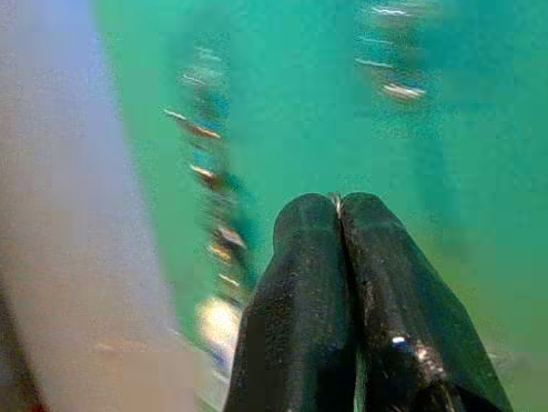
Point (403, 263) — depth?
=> Looks like 69mm.
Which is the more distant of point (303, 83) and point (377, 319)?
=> It's point (303, 83).
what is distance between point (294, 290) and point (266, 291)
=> 5mm or so.
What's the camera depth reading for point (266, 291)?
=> It's about 69mm away.
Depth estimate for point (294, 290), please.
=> I'd estimate 66mm.
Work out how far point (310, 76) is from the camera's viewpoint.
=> Roughly 160mm from the viewpoint.
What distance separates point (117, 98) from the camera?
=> 275mm from the camera.
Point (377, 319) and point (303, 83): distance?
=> The distance is about 118mm.
